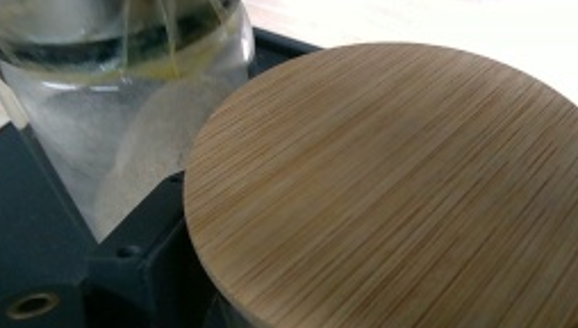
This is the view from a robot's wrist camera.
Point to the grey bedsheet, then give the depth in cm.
no grey bedsheet in view
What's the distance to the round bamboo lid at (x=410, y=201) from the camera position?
7.0 cm
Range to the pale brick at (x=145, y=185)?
not found
